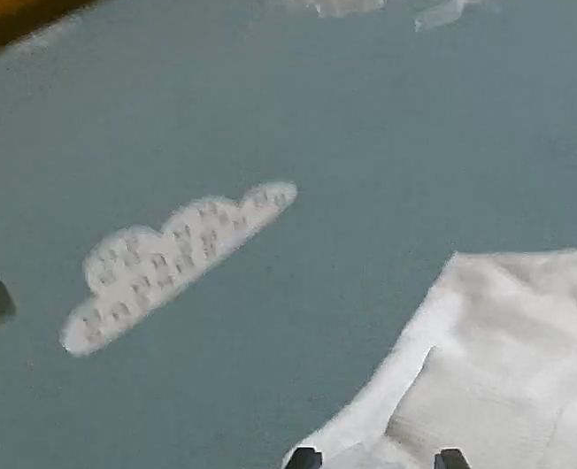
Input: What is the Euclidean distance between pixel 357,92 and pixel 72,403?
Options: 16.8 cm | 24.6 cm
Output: 24.6 cm
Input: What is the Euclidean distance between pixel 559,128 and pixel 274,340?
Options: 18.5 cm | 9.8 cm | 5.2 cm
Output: 18.5 cm
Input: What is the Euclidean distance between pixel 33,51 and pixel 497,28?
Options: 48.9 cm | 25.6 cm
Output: 48.9 cm
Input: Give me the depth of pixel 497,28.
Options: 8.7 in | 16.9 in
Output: 16.9 in
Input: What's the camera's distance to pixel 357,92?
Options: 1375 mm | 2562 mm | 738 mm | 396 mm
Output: 396 mm
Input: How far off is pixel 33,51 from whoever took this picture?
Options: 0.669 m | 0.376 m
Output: 0.669 m
